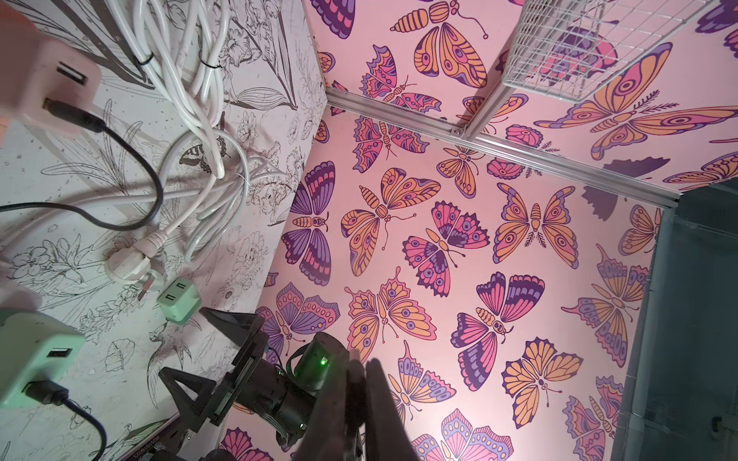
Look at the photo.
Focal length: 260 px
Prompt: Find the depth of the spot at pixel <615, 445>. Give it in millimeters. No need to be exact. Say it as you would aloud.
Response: six hundred twenty millimetres

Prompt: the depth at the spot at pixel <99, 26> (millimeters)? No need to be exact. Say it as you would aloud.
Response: one hundred ninety-four millimetres

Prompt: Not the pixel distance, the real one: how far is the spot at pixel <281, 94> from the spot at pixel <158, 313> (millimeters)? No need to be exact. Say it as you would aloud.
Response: three hundred eighty-two millimetres

